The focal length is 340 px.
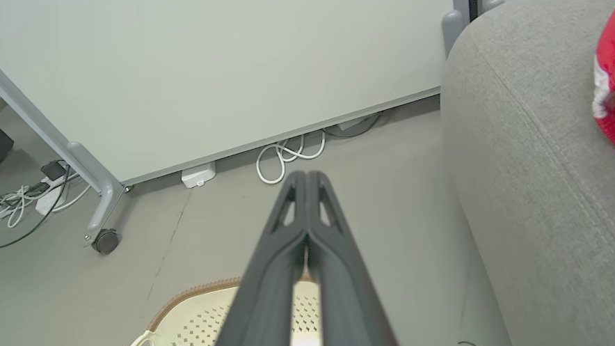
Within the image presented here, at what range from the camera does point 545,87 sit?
0.269 metres

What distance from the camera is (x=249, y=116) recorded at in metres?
0.813

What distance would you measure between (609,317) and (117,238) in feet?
3.206

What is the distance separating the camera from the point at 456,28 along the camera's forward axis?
26.22 inches

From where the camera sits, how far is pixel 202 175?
947 millimetres

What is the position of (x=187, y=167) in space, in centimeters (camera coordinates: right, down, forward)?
(-32.7, -1.5, 92.4)

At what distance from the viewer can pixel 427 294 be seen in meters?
0.530

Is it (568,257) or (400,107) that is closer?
(568,257)

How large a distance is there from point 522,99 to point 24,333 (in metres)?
1.079

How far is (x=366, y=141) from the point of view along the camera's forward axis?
834mm

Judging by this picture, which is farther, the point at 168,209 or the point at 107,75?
the point at 168,209

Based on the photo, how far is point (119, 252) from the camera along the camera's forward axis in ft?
2.845

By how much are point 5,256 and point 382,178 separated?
1.188m

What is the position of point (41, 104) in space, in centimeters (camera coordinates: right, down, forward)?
(-63.2, -16.2, 78.6)

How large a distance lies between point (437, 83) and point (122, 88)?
2.343 ft

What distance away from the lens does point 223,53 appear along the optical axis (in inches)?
27.80

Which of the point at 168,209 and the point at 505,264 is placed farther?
the point at 168,209

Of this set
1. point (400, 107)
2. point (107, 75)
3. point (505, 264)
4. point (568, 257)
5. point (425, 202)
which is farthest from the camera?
point (400, 107)

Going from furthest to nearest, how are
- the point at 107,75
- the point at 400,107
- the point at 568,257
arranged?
the point at 400,107
the point at 107,75
the point at 568,257

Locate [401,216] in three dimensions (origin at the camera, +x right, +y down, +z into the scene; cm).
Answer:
(17.9, 8.3, 64.7)

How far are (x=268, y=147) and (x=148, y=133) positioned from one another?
1.019 feet

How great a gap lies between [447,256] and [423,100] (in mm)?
457

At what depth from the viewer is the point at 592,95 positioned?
23.7 cm
